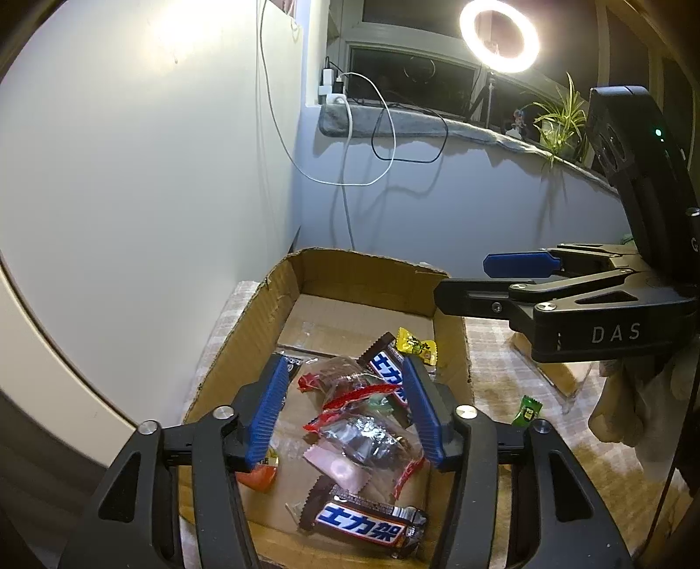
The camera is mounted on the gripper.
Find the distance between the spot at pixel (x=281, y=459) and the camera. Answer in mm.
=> 167 millimeters
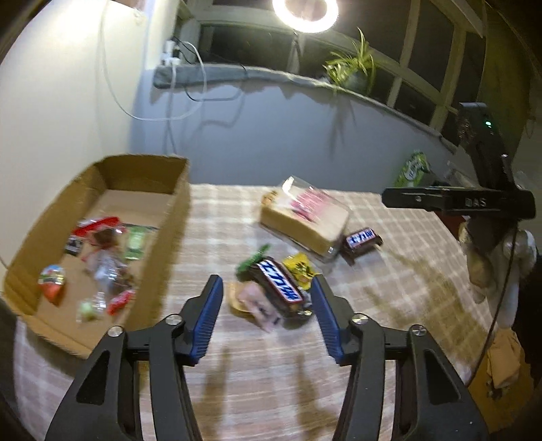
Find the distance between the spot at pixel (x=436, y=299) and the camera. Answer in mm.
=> 224 millimeters
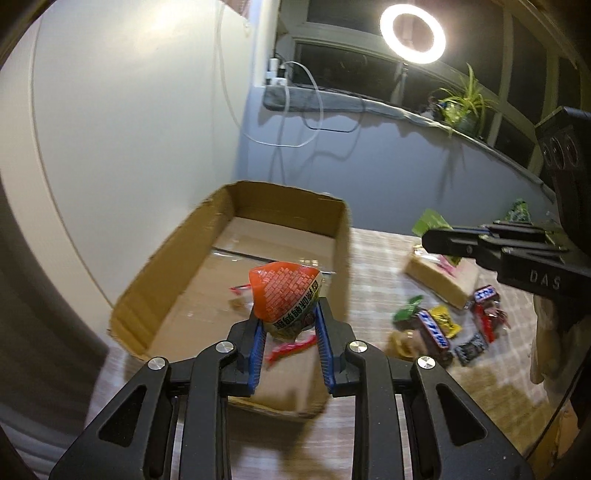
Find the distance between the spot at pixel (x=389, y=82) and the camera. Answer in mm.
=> 1038 millimeters
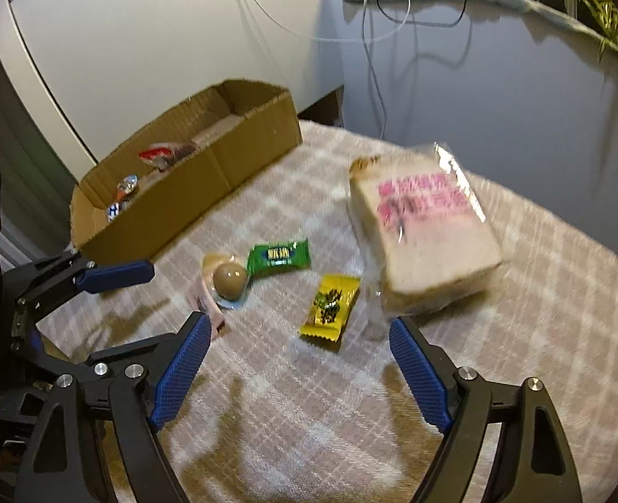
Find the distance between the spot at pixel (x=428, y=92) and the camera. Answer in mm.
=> 507 millimeters
